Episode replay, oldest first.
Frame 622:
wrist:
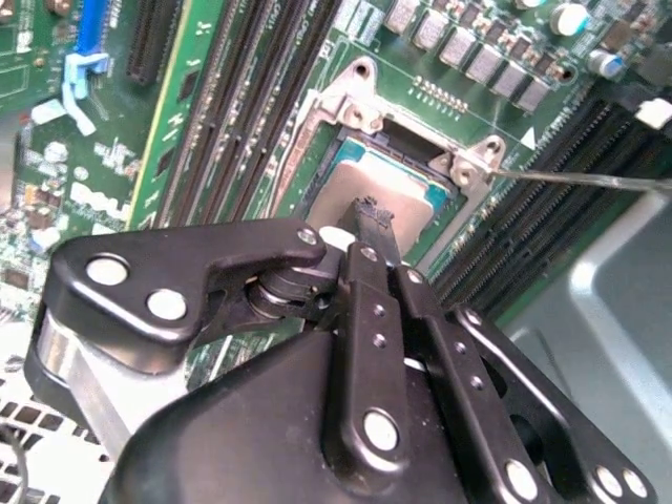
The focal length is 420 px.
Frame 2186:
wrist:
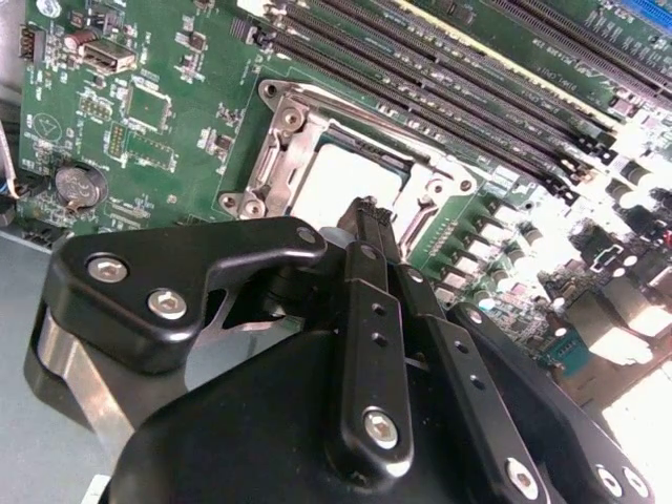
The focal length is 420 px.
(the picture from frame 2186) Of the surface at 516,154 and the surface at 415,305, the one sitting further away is the surface at 516,154.
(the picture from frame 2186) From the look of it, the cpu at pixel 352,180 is 0.180 m from the camera.
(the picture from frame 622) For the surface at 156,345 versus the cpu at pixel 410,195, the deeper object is the cpu at pixel 410,195.
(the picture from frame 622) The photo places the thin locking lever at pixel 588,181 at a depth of 0.114 m.
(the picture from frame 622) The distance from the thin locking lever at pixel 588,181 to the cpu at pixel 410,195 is 0.061 m.
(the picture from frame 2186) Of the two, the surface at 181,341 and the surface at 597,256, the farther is the surface at 597,256.
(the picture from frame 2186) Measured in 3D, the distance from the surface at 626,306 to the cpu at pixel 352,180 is 0.145 m.
